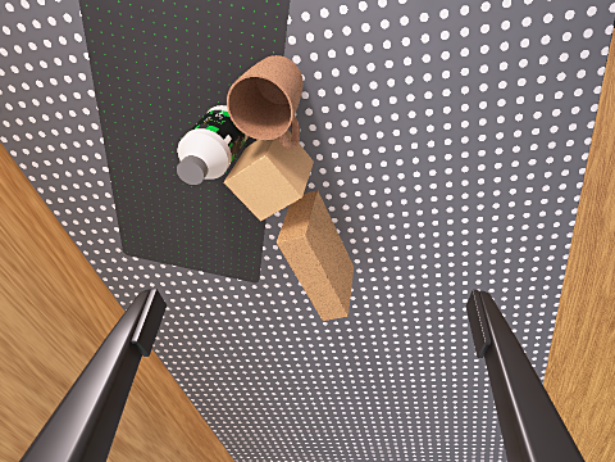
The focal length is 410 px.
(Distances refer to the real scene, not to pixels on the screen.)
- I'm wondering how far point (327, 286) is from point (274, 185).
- 162 mm
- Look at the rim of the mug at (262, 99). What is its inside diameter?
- 66 mm
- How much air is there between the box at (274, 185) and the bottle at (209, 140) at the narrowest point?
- 6 mm
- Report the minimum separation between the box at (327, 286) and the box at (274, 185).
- 30 mm
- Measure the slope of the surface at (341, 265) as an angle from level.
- 90°
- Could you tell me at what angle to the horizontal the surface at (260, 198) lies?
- 0°
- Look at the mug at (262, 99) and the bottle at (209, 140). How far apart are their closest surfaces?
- 35 mm
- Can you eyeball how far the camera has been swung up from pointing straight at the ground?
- 39°
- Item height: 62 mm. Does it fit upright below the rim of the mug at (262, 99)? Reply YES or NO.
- YES
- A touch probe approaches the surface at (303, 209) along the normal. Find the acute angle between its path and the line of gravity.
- 90°
